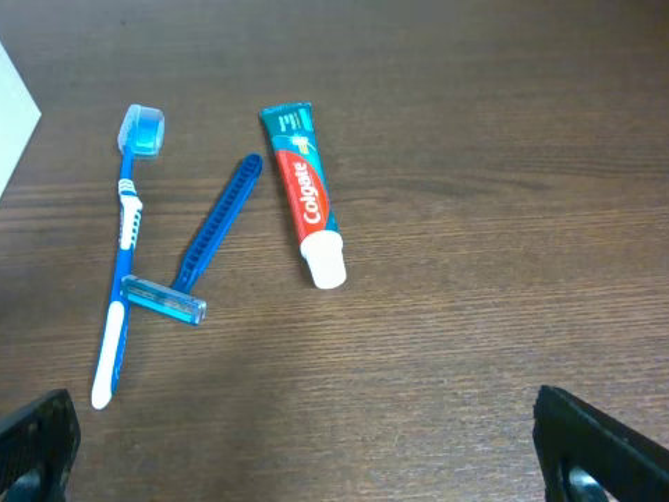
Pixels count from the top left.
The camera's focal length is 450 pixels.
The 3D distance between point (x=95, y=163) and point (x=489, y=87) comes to 0.281 meters.
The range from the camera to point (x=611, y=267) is 0.255 meters.
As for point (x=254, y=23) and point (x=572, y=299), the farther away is point (x=254, y=23).
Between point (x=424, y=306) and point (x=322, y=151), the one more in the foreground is point (x=424, y=306).
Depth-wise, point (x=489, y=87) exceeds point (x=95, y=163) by 0.066 meters.
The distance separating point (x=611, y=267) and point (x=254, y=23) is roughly 0.321 meters.
